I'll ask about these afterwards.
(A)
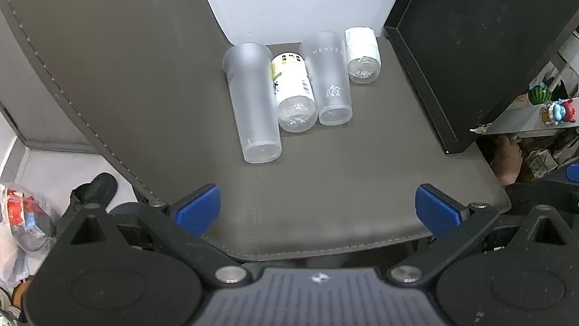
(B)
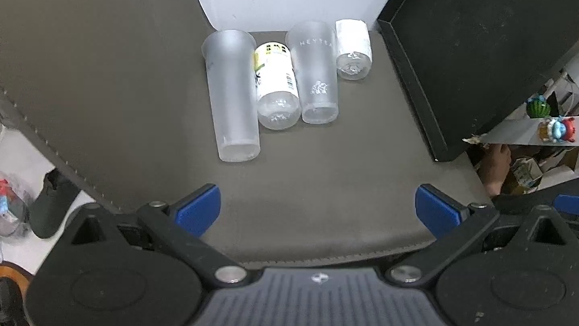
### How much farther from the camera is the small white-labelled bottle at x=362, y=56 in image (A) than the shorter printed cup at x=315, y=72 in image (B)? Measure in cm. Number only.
6.7

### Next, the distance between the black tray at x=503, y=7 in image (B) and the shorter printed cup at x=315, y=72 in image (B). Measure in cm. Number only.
27.1

